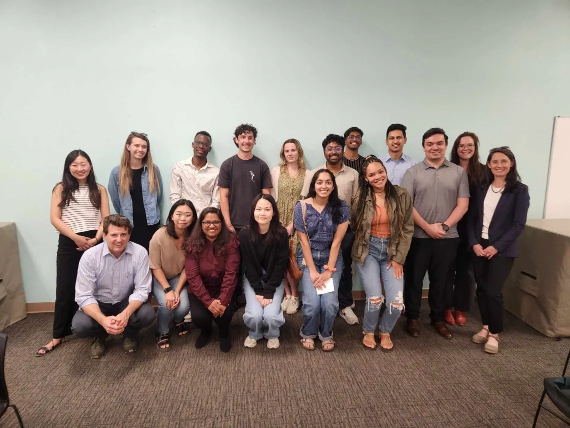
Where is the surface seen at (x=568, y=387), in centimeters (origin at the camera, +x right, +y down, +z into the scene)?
(136, 83, 147)

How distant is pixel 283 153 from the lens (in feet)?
9.67

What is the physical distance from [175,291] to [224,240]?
0.59 metres

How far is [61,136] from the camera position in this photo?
2.91 m

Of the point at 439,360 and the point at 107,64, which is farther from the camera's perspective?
the point at 107,64

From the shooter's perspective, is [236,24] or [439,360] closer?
[439,360]

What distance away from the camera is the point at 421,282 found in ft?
8.60

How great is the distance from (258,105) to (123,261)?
1867 mm

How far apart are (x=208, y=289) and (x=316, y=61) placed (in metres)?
2.37

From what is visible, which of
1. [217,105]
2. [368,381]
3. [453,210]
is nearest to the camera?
[368,381]

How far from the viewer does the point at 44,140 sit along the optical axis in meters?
2.90

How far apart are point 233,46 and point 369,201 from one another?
1965mm

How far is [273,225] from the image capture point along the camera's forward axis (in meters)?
2.39

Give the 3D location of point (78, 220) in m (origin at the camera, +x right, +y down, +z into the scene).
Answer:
(-1.70, 0.05, 2.53)

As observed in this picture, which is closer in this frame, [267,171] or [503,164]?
[503,164]

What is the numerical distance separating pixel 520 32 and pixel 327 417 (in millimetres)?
3965

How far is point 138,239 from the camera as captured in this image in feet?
9.31

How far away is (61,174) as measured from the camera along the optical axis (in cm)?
297

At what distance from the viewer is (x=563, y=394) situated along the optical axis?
4.64ft

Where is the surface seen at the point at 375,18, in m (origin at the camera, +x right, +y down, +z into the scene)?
(0.89, -1.92, 3.01)

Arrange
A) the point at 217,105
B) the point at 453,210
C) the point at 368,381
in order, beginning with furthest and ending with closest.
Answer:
the point at 217,105 → the point at 453,210 → the point at 368,381

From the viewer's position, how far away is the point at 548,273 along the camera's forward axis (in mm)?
2648

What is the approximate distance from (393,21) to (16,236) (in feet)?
13.9
